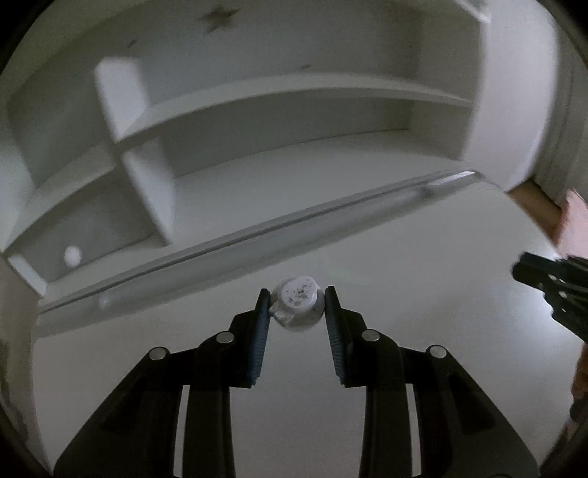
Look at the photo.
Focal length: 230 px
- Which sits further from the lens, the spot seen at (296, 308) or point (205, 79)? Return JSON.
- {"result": "point (205, 79)"}
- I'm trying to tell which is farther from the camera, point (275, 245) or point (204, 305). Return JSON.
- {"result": "point (275, 245)"}
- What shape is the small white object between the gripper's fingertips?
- Roughly round
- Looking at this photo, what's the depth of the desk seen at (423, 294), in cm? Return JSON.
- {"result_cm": 16.7}
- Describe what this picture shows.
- A black two-fingered gripper holds a small white object above a pale desk with shelves behind it, while part of another black device shows at the right edge.
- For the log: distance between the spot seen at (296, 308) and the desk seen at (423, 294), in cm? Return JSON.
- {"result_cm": 12.7}
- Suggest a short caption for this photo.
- Gripper at work over a desk
